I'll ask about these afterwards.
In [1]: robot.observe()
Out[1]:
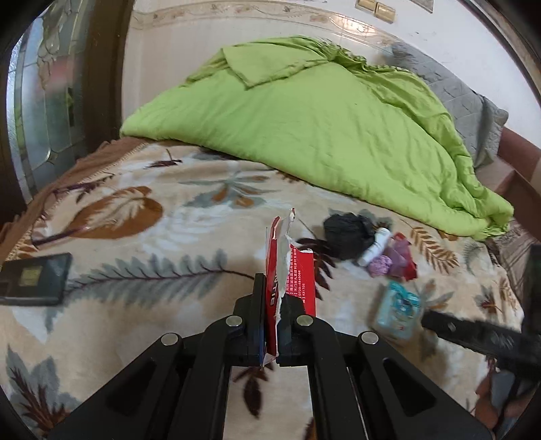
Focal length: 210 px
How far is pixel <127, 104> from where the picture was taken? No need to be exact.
26 inches

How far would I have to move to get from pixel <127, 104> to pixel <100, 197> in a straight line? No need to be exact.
30 inches

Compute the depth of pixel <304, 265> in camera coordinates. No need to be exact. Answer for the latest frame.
6 inches

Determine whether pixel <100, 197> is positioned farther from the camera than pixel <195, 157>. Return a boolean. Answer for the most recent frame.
false

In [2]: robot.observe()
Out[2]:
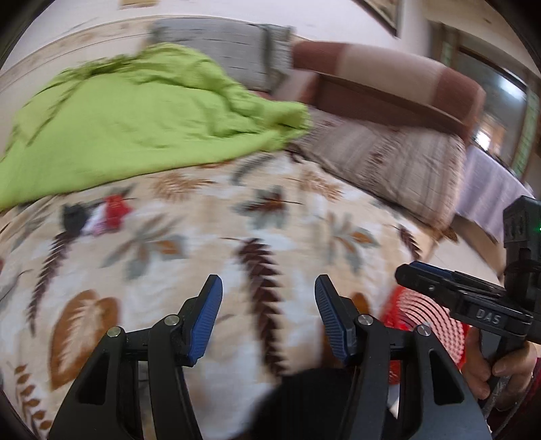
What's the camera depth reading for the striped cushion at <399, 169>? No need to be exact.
19 inches

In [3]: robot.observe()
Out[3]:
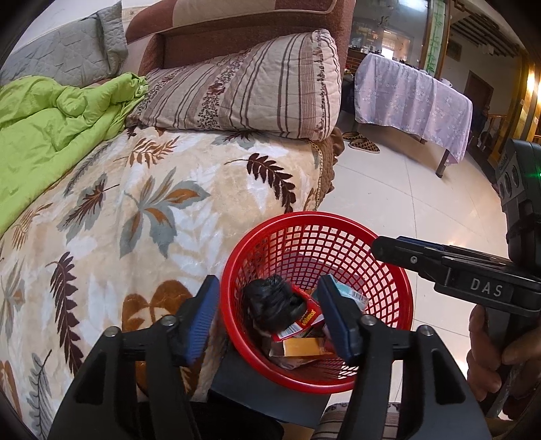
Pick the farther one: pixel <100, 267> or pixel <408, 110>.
pixel <408, 110>

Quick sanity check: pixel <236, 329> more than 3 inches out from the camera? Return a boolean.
true

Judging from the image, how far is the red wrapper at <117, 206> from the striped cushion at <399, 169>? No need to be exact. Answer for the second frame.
27 inches

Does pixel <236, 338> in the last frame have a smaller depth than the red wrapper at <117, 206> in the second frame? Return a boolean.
true

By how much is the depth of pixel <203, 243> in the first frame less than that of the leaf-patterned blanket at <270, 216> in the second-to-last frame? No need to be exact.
7 inches

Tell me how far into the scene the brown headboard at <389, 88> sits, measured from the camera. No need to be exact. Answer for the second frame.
21 inches

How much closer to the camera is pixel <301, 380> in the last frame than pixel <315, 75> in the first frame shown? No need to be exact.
12 inches

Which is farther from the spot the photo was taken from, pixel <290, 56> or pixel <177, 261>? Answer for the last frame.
pixel <290, 56>

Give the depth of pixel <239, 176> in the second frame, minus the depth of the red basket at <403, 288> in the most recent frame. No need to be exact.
13 inches

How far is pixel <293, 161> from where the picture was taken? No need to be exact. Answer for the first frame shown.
16 inches

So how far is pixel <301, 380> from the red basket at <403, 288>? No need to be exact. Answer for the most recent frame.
6 inches

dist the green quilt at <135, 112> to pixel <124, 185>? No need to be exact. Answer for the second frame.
10 inches

